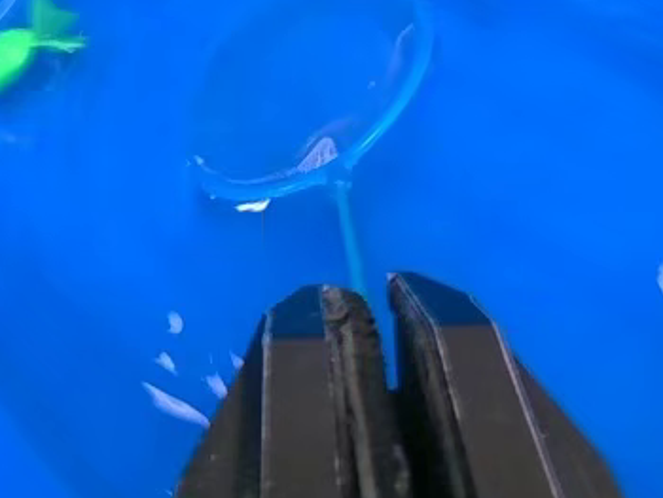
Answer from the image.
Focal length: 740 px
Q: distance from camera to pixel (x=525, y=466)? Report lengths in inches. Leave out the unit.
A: 2.4
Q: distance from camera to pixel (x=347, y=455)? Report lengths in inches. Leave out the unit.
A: 2.5
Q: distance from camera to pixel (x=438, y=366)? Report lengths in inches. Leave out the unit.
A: 2.7
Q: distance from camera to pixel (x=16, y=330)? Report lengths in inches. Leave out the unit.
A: 7.2
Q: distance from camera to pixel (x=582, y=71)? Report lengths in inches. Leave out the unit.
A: 5.9
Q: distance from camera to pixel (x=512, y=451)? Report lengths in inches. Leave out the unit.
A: 2.4
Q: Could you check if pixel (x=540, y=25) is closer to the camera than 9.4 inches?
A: Yes
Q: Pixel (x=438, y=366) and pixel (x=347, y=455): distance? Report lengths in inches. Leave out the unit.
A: 0.5
